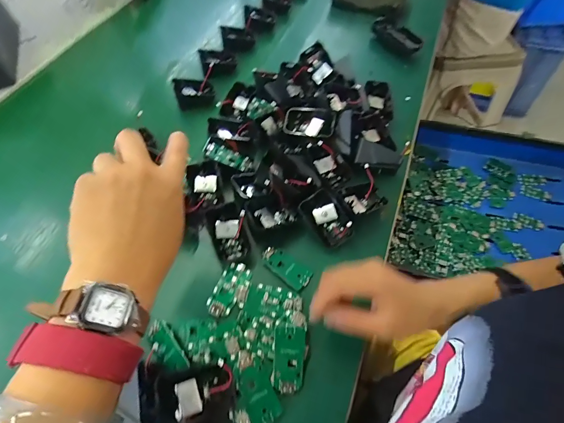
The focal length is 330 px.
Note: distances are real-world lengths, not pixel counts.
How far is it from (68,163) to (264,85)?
0.44 m

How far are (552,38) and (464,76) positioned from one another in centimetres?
65.2

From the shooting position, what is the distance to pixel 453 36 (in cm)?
99.6

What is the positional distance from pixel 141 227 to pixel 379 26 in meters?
0.64

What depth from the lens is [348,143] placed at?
0.46 metres

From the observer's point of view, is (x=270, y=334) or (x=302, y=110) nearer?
(x=270, y=334)

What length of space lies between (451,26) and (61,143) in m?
1.08

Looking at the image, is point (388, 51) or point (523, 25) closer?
point (388, 51)

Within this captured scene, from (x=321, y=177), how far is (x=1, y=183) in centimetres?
56.4

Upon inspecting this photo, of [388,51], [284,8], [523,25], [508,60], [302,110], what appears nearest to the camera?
[302,110]

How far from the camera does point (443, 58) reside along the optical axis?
3.437 feet

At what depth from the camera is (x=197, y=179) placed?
44.8 centimetres

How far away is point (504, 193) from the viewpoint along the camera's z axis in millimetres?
833

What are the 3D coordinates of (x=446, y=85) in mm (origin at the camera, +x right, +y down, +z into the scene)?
(558, -428, 1109)

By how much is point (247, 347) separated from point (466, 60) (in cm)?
114.1

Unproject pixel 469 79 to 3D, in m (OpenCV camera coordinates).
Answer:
(0.614, -0.432, 1.069)

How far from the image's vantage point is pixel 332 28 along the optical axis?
0.69 m

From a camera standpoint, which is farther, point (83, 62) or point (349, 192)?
point (83, 62)

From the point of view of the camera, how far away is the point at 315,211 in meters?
0.42

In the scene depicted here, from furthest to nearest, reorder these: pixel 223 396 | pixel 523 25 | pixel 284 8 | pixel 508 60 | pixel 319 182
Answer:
pixel 523 25 > pixel 508 60 > pixel 284 8 > pixel 319 182 > pixel 223 396

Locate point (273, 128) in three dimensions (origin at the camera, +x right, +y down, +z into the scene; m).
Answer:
(-0.013, -0.126, 0.497)

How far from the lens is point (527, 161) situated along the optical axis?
0.85 m

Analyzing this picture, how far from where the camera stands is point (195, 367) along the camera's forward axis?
32.1 centimetres
